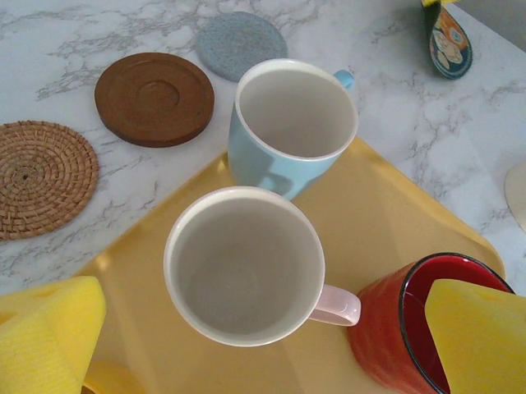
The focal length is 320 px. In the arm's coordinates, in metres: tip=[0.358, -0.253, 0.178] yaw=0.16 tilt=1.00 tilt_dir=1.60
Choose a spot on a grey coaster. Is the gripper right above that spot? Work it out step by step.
Grey coaster: pixel (240, 45)
Where the gripper would land: (221, 331)
Gap right in the image ≈ -0.001 m
Gap up in the image ≈ 0.300 m
Image right, in the arm's axes = (cos(yaw), sin(yaw)) = (cos(0.16), sin(0.16)) = (0.987, 0.159)
Image up, in the arm's axes = (-sin(yaw), cos(yaw)) = (-0.159, 0.987)
Move = gap right * image right + gap up * image up = -0.001 * (0.987, 0.159) + 0.300 * (-0.159, 0.987) = (-0.049, 0.296) m
Target = tip + move = (0.358, -0.253) + (-0.049, 0.296) = (0.309, 0.043) m
Length of the move = sqrt((-0.049)^2 + 0.296^2) = 0.300 m
Lined up (within 0.02 m)? 0.300 >= 0.02, so no
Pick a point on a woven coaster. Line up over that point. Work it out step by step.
Woven coaster: pixel (37, 176)
Where the gripper would land: (221, 331)
Gap right in the image ≈ -0.156 m
Gap up in the image ≈ 0.110 m
Image right, in the arm's axes = (cos(yaw), sin(yaw)) = (cos(0.16), sin(0.16)) = (0.987, 0.159)
Image up, in the arm's axes = (-sin(yaw), cos(yaw)) = (-0.159, 0.987)
Move = gap right * image right + gap up * image up = -0.156 * (0.987, 0.159) + 0.110 * (-0.159, 0.987) = (-0.171, 0.084) m
Target = tip + move = (0.358, -0.253) + (-0.171, 0.084) = (0.187, -0.169) m
Length of the move = sqrt((-0.171)^2 + 0.084^2) = 0.191 m
Lined up to begin with (within 0.02 m)? 0.191 >= 0.02, so no
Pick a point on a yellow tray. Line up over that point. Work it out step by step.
Yellow tray: pixel (386, 222)
Where the gripper would land: (221, 331)
Gap right in the image ≈ 0.150 m
Gap up in the image ≈ 0.099 m
Image right, in the arm's axes = (cos(yaw), sin(yaw)) = (cos(0.16), sin(0.16)) = (0.987, 0.159)
Image up, in the arm's axes = (-sin(yaw), cos(yaw)) = (-0.159, 0.987)
Move = gap right * image right + gap up * image up = 0.150 * (0.987, 0.159) + 0.099 * (-0.159, 0.987) = (0.132, 0.122) m
Target = tip + move = (0.358, -0.253) + (0.132, 0.122) = (0.490, -0.131) m
Length of the move = sqrt(0.132^2 + 0.122^2) = 0.180 m
Lined up to begin with (within 0.02 m)? 0.180 >= 0.02, so no
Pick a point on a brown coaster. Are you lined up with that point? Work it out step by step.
Brown coaster: pixel (154, 98)
Where the gripper would land: (221, 331)
Gap right in the image ≈ -0.080 m
Gap up in the image ≈ 0.203 m
Image right, in the arm's axes = (cos(yaw), sin(yaw)) = (cos(0.16), sin(0.16)) = (0.987, 0.159)
Image up, in the arm's axes = (-sin(yaw), cos(yaw)) = (-0.159, 0.987)
Move = gap right * image right + gap up * image up = -0.080 * (0.987, 0.159) + 0.203 * (-0.159, 0.987) = (-0.111, 0.188) m
Target = tip + move = (0.358, -0.253) + (-0.111, 0.188) = (0.247, -0.065) m
Length of the move = sqrt((-0.111)^2 + 0.188^2) = 0.218 m
Lined up (within 0.02 m)? 0.218 >= 0.02, so no
